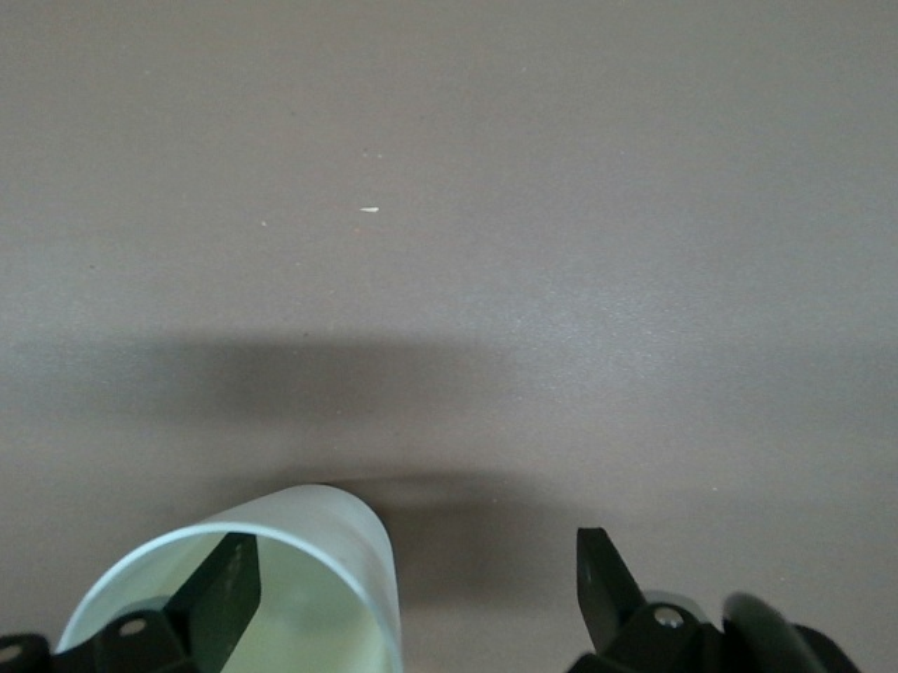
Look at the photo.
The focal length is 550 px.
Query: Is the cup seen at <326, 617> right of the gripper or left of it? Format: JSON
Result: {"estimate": "left"}
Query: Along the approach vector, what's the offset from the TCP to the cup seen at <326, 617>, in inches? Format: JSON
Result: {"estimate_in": 0.9}
